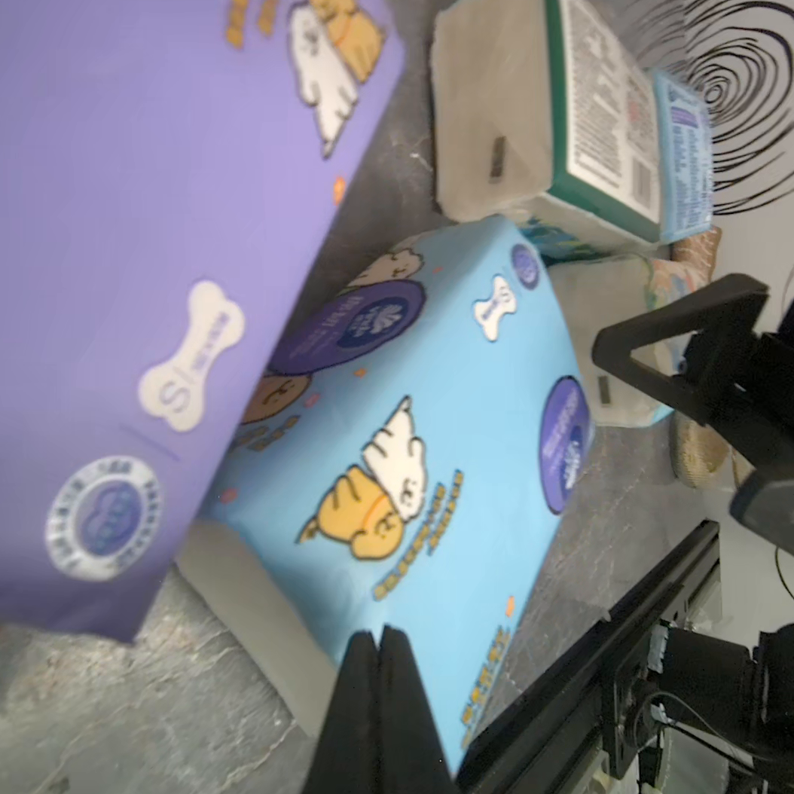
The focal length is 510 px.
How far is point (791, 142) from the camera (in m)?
0.60
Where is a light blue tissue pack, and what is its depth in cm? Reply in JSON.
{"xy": [401, 467], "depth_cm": 11.5}
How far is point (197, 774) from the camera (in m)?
0.14
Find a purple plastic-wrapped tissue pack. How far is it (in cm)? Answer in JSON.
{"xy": [19, 125], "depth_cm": 6.3}
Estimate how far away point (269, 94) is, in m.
0.09
